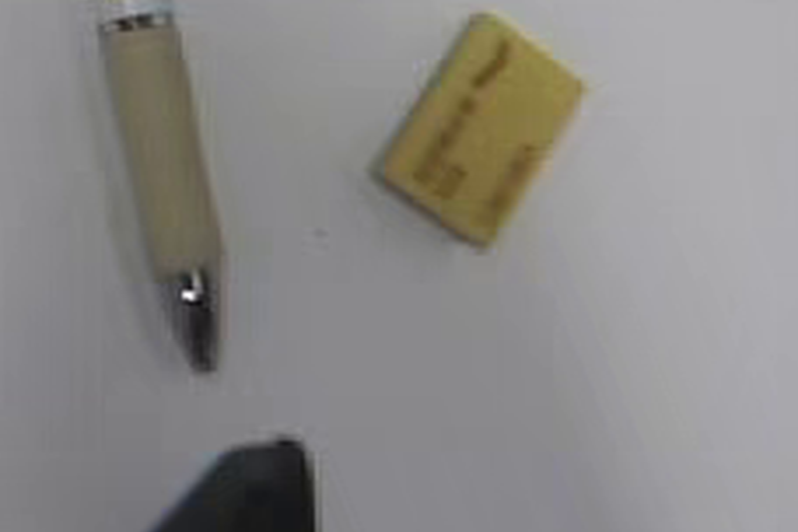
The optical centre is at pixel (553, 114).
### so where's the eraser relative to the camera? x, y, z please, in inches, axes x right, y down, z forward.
(-0.5, 0.1, 10.7)

